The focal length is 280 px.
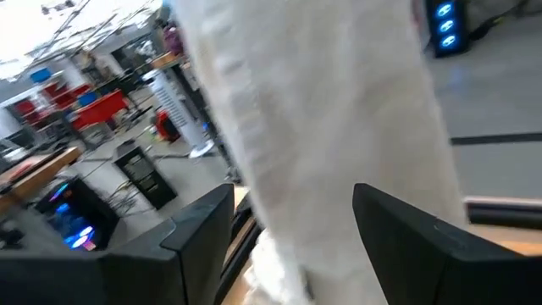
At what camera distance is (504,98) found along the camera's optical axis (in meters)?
1.589

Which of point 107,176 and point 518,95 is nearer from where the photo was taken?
point 518,95

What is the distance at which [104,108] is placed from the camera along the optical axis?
11.299 feet

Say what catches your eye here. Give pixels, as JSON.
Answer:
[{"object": "towel", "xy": [322, 127]}]

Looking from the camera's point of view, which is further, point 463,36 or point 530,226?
point 463,36

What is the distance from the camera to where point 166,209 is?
7.309 ft

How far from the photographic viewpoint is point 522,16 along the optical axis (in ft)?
7.590

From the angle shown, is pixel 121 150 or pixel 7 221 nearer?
pixel 7 221

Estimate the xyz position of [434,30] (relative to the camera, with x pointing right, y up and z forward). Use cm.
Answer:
(139.8, 102.8, 229.0)

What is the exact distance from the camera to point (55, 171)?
1463 millimetres

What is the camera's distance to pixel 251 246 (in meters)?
0.455

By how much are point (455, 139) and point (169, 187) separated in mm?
2094

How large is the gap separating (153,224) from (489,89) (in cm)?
255.0

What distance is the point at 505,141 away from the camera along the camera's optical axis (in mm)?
1335

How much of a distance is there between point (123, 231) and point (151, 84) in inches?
52.35

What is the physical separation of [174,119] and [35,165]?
1.255 m

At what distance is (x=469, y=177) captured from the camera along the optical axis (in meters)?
1.259

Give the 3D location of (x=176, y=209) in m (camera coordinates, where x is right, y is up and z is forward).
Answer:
(-0.750, -0.466, 2.156)
